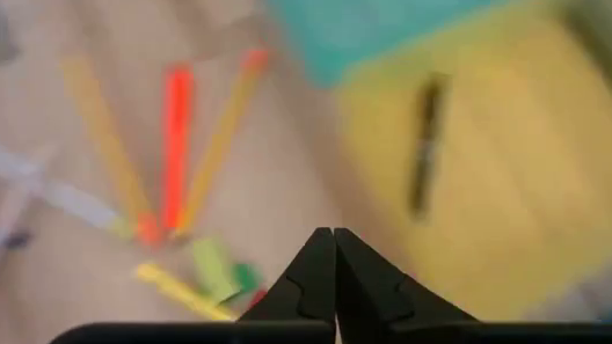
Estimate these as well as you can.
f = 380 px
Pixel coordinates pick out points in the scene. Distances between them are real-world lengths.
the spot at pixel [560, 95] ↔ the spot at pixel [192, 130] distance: 31.8 cm
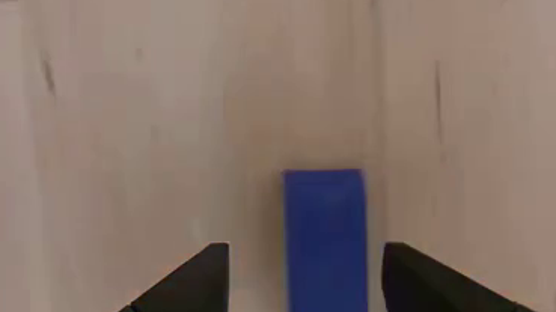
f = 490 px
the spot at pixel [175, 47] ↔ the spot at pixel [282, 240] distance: 5.6 cm
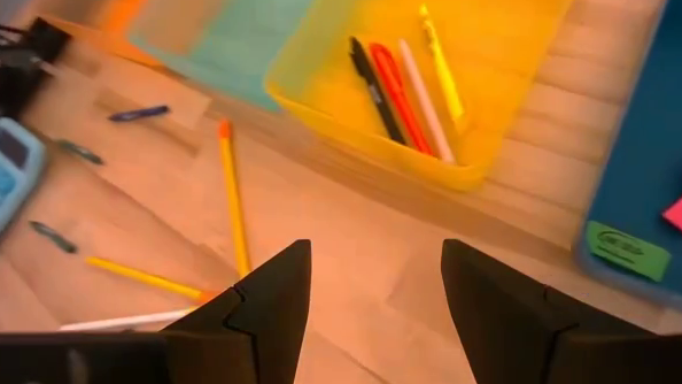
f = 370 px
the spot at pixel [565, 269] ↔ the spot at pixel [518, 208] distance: 5.0 cm
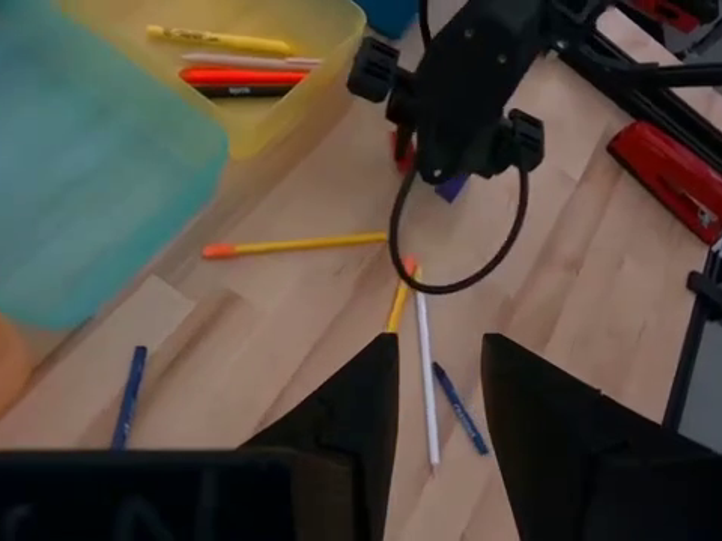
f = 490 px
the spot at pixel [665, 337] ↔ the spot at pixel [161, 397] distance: 50.5 cm
